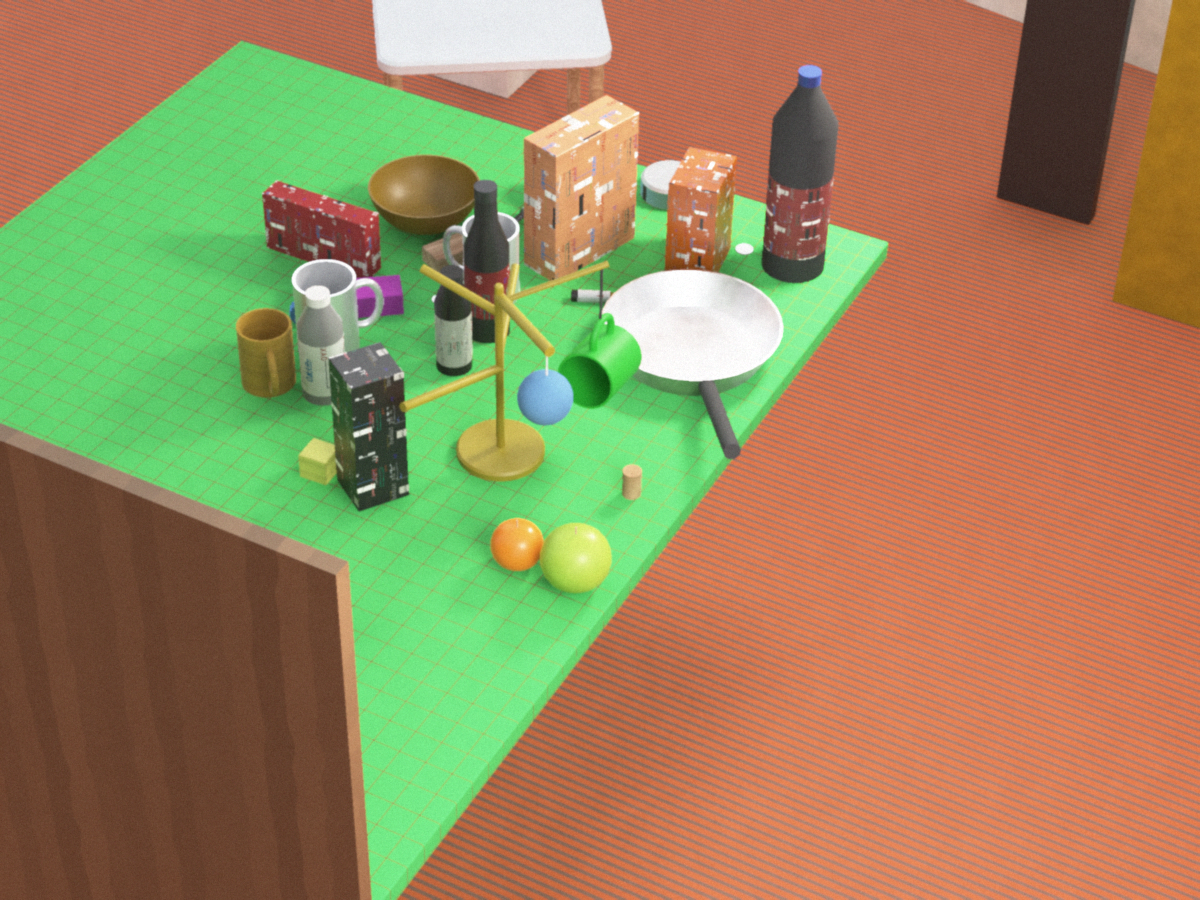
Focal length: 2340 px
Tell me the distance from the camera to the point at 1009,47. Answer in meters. about 5.32 m
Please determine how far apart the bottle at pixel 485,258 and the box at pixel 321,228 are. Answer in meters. about 0.29 m
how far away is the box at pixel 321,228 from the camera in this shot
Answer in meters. about 3.20 m
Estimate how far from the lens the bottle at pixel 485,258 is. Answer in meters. about 3.03 m
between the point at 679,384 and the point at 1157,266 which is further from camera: the point at 1157,266
